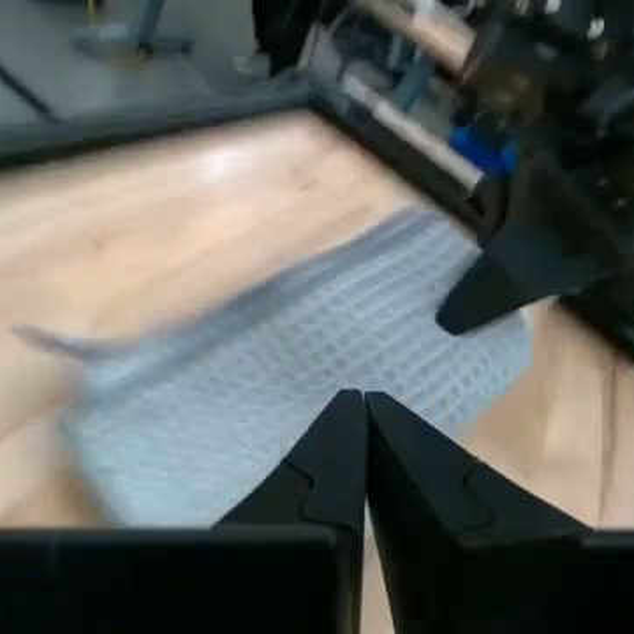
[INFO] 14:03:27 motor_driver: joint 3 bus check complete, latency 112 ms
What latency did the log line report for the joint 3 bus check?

The log line reported a latency of 112 ms.

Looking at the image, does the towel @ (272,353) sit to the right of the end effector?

no

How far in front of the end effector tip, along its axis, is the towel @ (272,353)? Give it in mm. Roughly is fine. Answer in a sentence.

The gripper's remaining advance to be level with the towel @ (272,353) is 116 mm.

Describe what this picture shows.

A blurry wrist-camera view shows black gripper jaws in front of a light grey-blue textured cloth on a pale wooden surface with a black border, with another black gripper reaching in at the right.

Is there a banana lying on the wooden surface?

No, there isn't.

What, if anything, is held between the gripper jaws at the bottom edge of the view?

Nothing visible; the jaws look closed.

